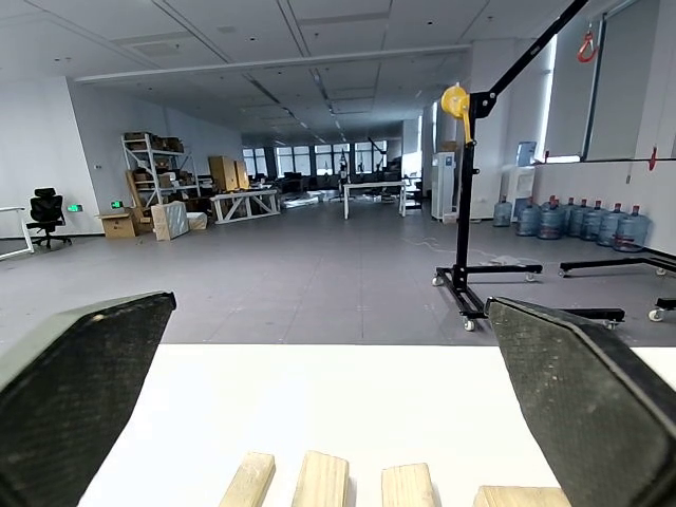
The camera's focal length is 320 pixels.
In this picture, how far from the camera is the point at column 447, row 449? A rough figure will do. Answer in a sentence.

It's roughly 28 centimeters from the lens.

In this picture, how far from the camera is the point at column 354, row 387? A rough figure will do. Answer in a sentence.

It's roughly 37 centimeters from the lens.

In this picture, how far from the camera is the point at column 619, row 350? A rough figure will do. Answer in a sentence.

It's roughly 6 centimeters from the lens.

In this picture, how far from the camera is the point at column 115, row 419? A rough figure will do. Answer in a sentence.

It's roughly 7 centimeters from the lens.

